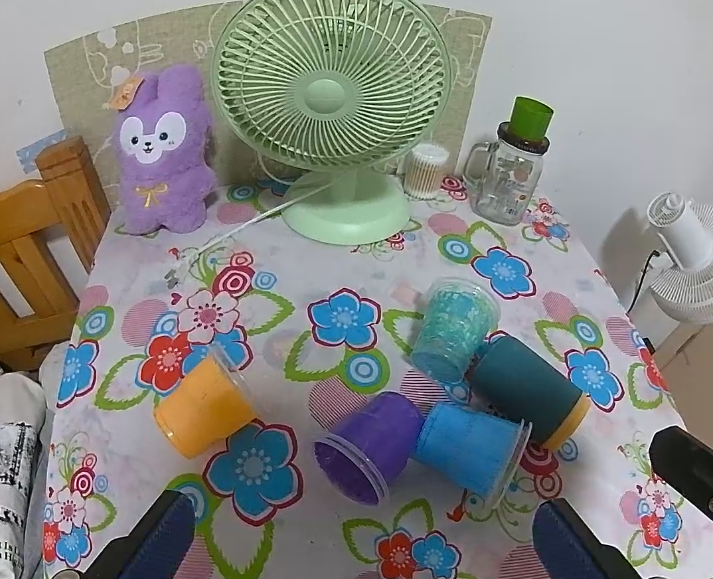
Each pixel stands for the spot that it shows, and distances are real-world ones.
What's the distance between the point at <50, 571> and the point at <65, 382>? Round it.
Around 8 inches.

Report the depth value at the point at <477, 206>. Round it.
Around 23 inches.

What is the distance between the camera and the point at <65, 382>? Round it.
Around 14 inches.

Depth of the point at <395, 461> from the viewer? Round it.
Around 11 inches.

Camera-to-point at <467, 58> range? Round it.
Around 20 inches.

